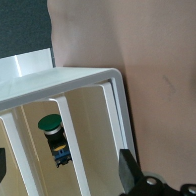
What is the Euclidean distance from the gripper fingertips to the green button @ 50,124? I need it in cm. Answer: approximately 12.8 centimeters
